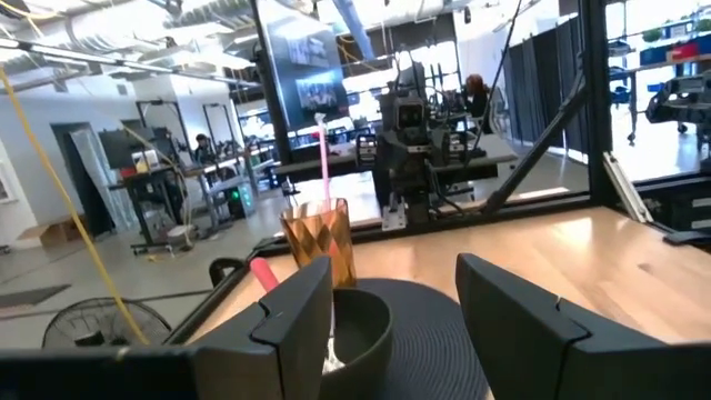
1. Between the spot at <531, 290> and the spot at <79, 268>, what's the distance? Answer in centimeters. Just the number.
523.2
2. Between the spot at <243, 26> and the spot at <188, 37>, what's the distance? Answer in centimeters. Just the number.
78.8
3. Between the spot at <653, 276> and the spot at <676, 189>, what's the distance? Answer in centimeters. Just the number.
35.2
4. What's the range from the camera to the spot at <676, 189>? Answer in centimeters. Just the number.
66.7
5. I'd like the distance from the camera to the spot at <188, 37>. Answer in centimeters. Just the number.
491.9
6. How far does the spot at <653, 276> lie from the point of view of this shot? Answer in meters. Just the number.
0.433
